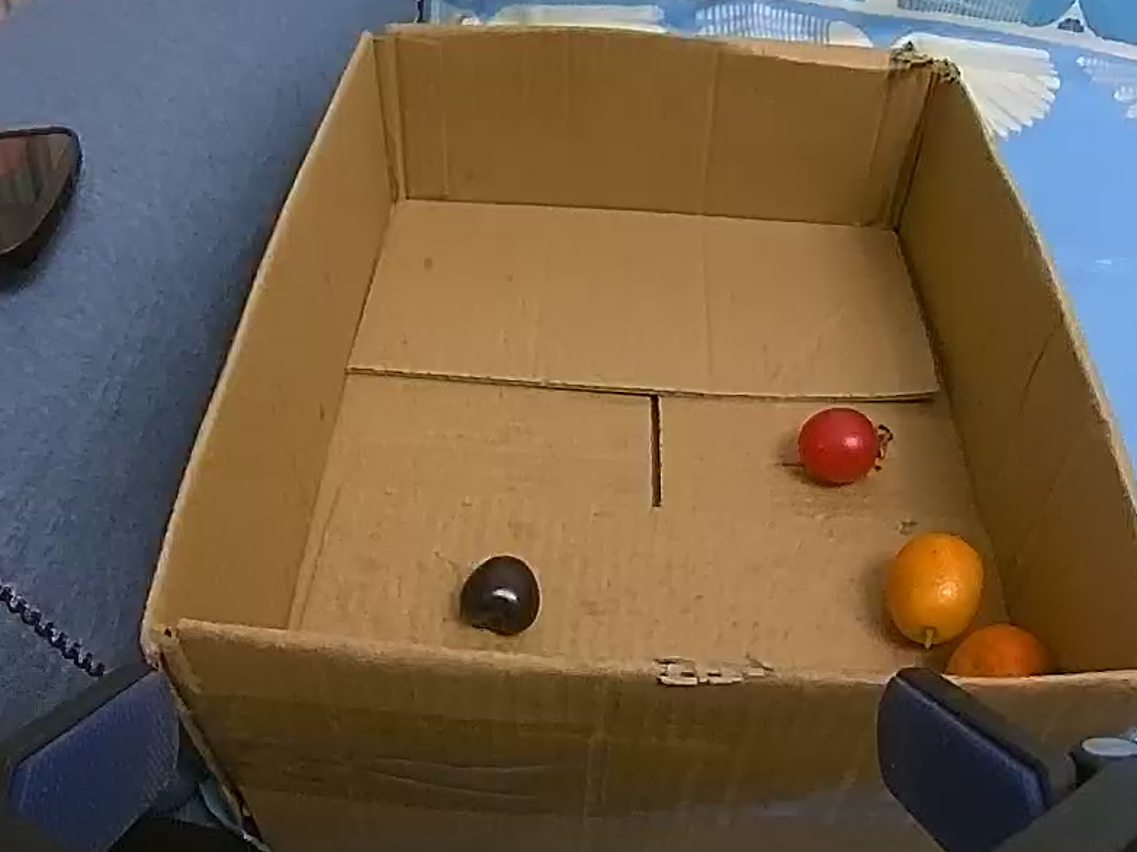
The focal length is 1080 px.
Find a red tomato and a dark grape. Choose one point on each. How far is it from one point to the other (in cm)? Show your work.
Red tomato: at (838, 444), depth ≈ 40.6 cm
Dark grape: at (501, 594), depth ≈ 36.2 cm
Gap in the image plane ≈ 13.7 cm
Depth gap = 40.6 − 36.2 = 4.4 cm
Distance = √(gap in the image plane² + depth gap²) = √(13.7² + 4.4²) = 14.4 cm
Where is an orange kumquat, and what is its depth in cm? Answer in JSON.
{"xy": [932, 587], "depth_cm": 34.7}
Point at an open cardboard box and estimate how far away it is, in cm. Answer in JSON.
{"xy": [276, 376], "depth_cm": 36.4}
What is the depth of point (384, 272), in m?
0.507
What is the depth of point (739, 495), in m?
0.419
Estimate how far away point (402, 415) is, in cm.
44.8
